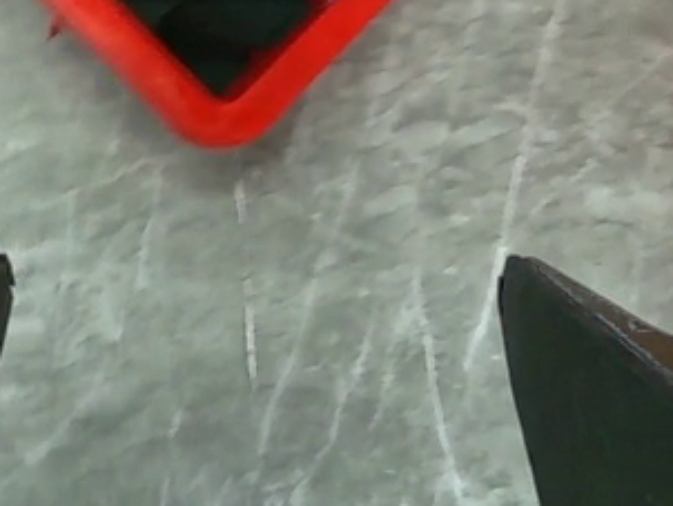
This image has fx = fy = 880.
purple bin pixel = not in the image
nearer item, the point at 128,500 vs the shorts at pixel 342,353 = not found
depth at the point at 306,480 (inches) = 14
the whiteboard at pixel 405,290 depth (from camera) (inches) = no whiteboard in view
red bin (x, y) = 221,110
